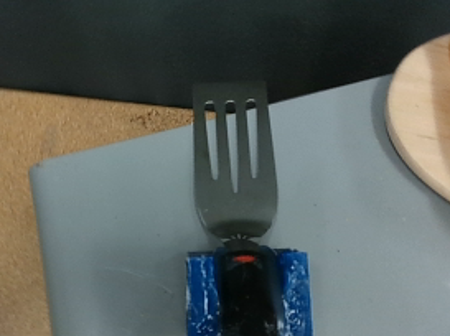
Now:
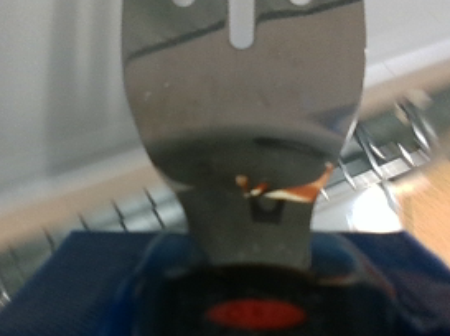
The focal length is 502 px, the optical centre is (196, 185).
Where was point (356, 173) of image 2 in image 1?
out of view
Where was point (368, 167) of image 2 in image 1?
out of view
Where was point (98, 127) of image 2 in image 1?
out of view
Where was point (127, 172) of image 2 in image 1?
out of view
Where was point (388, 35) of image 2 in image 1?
out of view
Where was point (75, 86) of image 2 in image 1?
out of view
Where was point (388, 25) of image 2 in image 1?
out of view
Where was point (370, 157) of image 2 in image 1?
out of view
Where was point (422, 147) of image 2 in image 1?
out of view
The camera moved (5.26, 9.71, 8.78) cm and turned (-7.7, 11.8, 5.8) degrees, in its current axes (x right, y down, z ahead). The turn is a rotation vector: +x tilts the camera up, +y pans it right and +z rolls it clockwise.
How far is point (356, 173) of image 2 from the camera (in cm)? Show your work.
Same point in image 1: out of view, so can't triangulate
Depth ≈ 33.5 cm
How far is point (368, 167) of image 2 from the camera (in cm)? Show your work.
Same point in image 1: out of view, so can't triangulate
Depth ≈ 33.5 cm
